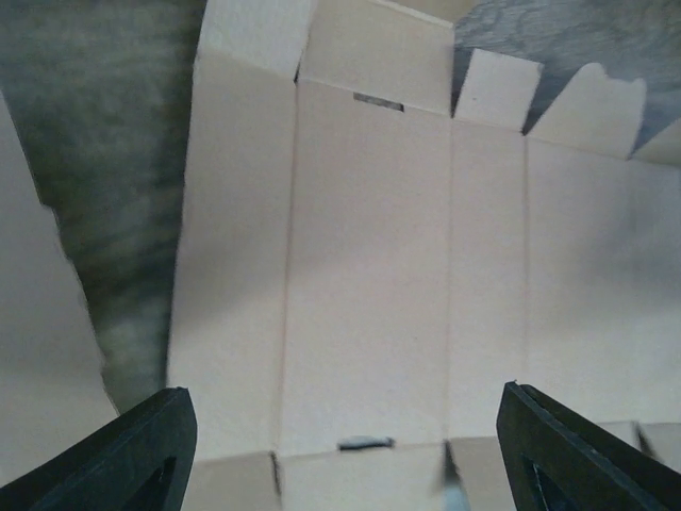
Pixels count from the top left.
The off-center distance of the cardboard at pixel (365, 373) from the gripper centerline is 1 cm right.
Along the gripper's pointing direction, the cardboard at pixel (365, 373) lies ahead of the fingertips by 9 cm.
